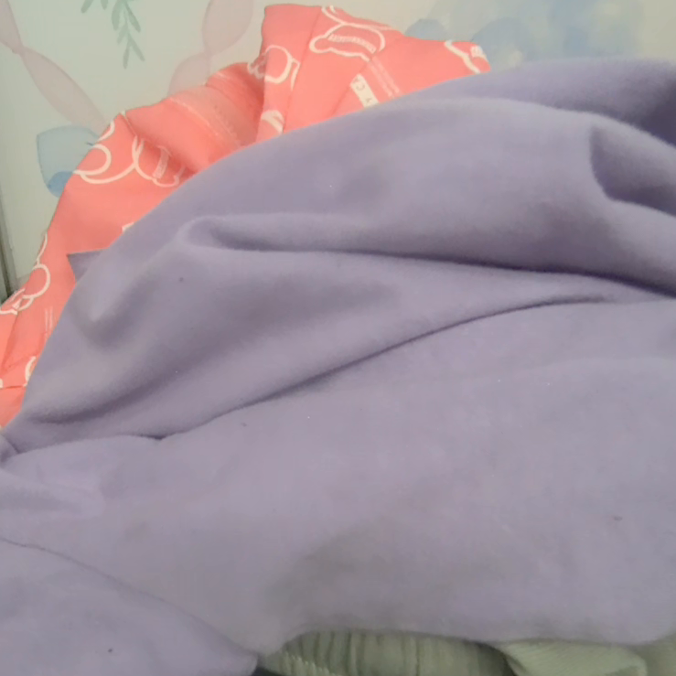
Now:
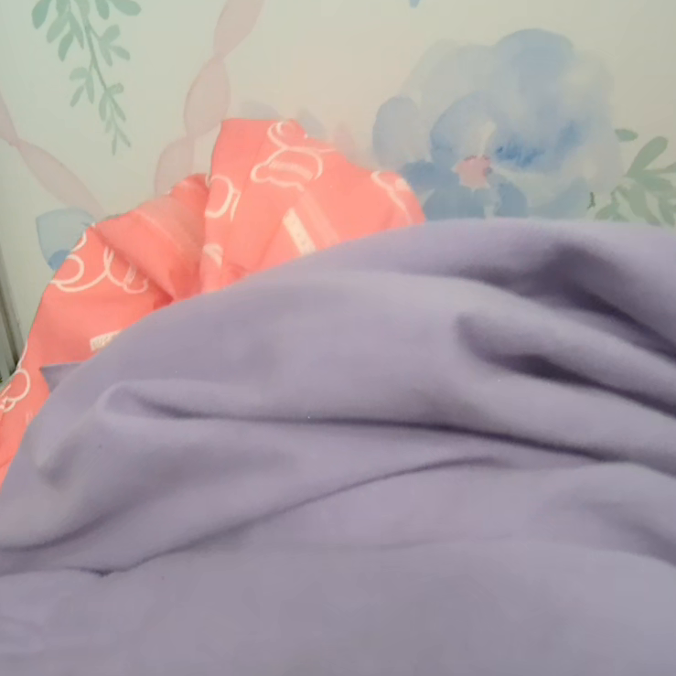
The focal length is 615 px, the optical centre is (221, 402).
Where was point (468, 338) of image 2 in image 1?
[598, 156]
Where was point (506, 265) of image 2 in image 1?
[615, 104]
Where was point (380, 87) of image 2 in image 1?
[409, 8]
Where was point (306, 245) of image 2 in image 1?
[376, 112]
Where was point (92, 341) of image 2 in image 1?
[124, 229]
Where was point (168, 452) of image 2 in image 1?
[256, 286]
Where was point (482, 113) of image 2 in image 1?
[509, 42]
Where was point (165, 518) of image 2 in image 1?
[244, 364]
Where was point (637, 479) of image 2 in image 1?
out of view
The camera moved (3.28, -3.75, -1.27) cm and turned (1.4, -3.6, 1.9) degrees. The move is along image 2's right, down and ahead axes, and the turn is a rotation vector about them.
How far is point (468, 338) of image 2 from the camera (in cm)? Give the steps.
Same point in image 1: (598, 156)
Lens distortion: small, but non-square pixels can throw off triangulation
Estimated depth ≈ 14.8 cm
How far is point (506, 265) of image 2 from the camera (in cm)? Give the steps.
Same point in image 1: (615, 104)
Lens distortion: small, but non-square pixels can throw off triangulation
Estimated depth ≈ 16.8 cm
